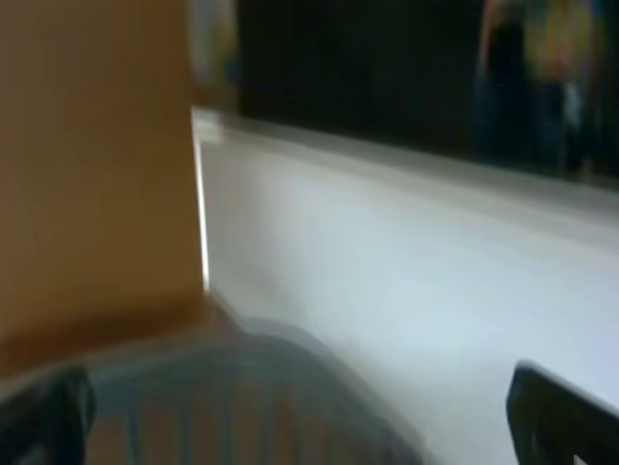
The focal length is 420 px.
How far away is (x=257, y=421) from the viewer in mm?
350

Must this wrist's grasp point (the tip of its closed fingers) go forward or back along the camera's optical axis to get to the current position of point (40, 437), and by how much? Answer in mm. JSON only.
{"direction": "back", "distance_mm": 19}

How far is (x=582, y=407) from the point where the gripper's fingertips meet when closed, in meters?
0.054

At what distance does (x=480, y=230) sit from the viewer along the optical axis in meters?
0.362

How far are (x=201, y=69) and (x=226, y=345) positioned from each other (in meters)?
0.695

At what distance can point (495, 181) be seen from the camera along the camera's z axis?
0.354m

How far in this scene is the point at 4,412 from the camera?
6.9cm

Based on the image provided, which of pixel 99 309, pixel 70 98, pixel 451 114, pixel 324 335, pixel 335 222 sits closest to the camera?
pixel 451 114

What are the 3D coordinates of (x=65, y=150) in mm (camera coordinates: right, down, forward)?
(-451, -151, 760)

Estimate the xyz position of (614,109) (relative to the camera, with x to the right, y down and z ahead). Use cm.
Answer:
(22.4, -9.0, 30.8)

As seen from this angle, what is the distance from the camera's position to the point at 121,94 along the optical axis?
0.786 metres

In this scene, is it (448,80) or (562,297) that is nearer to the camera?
(562,297)

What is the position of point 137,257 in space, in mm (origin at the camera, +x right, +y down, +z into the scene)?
(-373, 55, 899)

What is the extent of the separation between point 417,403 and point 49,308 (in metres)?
0.730

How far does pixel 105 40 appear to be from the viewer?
0.744 m

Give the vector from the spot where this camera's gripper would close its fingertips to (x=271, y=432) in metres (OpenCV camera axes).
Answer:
(-0.030, 0.134, 0.257)

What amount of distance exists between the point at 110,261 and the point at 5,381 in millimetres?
297

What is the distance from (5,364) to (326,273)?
54.8cm

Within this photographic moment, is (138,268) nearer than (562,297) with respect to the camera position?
No

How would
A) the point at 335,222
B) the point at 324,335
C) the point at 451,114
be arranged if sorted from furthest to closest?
the point at 324,335 → the point at 335,222 → the point at 451,114

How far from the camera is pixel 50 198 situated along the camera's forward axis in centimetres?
77.1

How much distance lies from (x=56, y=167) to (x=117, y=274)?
0.251 metres

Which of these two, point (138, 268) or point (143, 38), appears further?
point (138, 268)

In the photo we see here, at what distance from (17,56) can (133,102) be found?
0.194m

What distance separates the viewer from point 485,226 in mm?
358

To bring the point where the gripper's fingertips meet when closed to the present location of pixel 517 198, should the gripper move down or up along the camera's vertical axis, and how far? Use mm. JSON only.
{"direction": "up", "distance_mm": 62}

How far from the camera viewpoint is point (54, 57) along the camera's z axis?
709 mm
